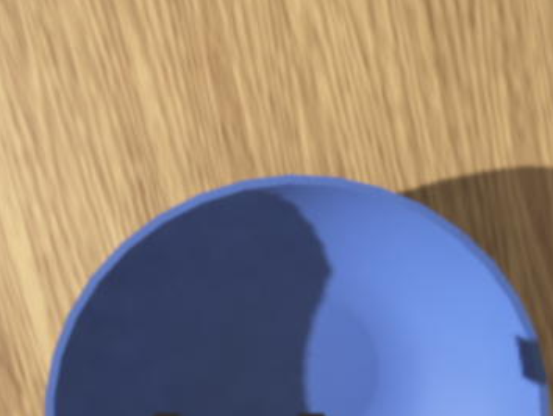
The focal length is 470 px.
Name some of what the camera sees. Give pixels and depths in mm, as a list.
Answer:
- bowl (302,335): 197 mm

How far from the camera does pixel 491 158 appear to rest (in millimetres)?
192

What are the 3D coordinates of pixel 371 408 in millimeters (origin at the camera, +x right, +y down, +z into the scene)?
(41, 86, 200)

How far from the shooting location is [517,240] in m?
0.20

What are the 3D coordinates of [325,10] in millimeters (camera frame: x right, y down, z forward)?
(20, -79, 187)

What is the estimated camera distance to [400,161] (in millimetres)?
193

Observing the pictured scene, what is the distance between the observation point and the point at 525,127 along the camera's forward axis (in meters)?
0.19

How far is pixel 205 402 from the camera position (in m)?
0.20

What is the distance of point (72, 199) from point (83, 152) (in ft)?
0.07

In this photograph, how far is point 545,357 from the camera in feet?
0.66

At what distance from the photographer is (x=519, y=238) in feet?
0.64

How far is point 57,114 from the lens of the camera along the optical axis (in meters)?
0.19
